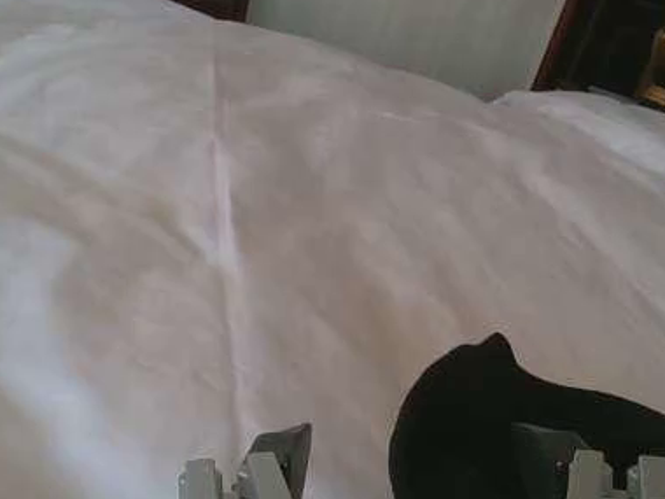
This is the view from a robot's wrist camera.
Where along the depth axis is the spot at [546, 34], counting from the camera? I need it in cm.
347.3 cm
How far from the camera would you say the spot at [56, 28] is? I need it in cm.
85.1 cm
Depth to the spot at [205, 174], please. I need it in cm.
54.1 cm
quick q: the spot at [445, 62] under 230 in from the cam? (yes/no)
yes
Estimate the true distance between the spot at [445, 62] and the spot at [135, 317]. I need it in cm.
330.9 cm
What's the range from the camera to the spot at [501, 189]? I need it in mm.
756 mm
